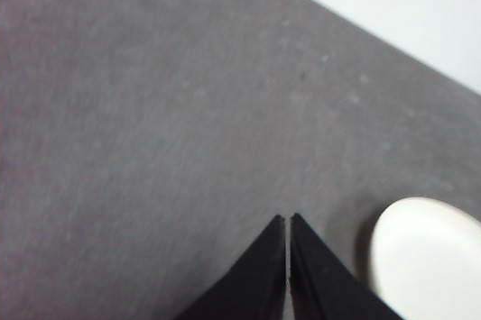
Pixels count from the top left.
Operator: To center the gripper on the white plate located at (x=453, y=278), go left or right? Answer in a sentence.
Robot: To reach the white plate, the hand has to go right.
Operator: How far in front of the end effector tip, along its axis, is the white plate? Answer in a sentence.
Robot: Along where the gripper points, the separation between its tips and the white plate is 7.1 in.
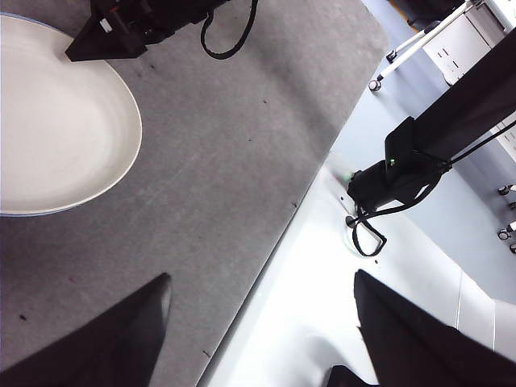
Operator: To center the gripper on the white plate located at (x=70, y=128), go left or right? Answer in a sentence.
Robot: To reach the white plate, the hand has to go left.
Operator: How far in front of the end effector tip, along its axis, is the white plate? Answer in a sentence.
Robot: Along where the gripper points, the separation between its tips and the white plate is 9.5 in.
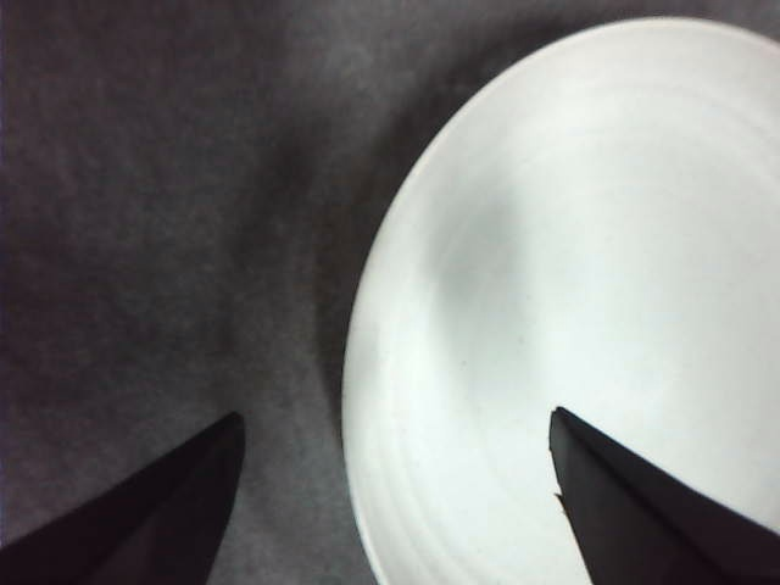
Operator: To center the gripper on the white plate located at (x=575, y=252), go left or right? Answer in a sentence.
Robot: To reach the white plate, the hand has to go right.
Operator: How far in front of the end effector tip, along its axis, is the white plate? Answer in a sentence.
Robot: Along where the gripper points, the separation between its tips and the white plate is 2.2 in.
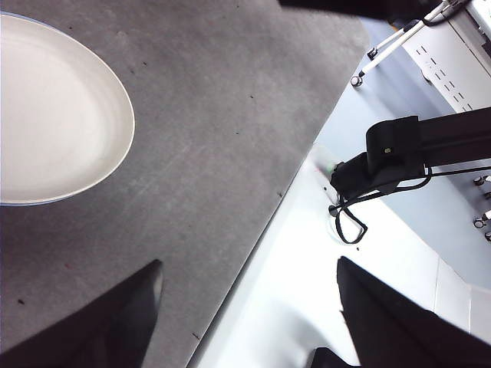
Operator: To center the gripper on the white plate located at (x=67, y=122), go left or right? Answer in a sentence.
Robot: To reach the white plate, the hand has to go left.
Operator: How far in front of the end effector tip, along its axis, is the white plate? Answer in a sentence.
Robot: Along where the gripper points, the separation between its tips and the white plate is 9.5 in.
